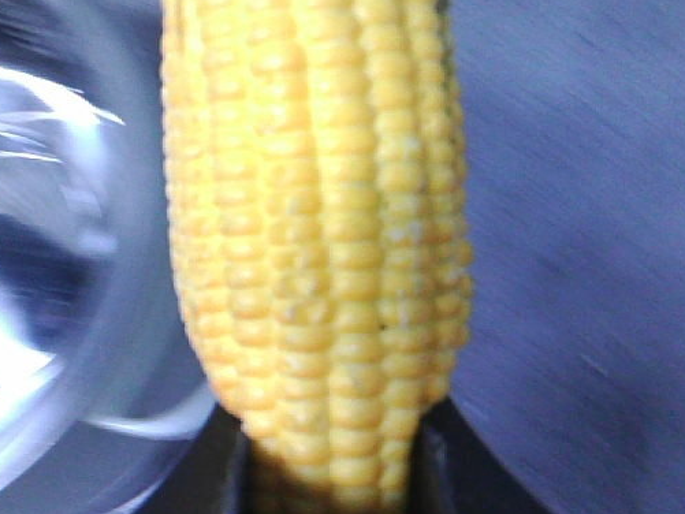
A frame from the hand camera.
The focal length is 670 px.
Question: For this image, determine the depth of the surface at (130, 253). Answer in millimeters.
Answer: 206 millimeters

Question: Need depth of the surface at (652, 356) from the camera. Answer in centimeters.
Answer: 33.0 centimeters

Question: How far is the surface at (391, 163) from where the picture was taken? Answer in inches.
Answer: 3.2 inches

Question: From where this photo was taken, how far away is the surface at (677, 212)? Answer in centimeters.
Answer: 34.9 centimeters

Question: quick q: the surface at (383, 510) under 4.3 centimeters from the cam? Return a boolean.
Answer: False

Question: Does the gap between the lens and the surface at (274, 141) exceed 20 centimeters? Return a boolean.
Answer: False

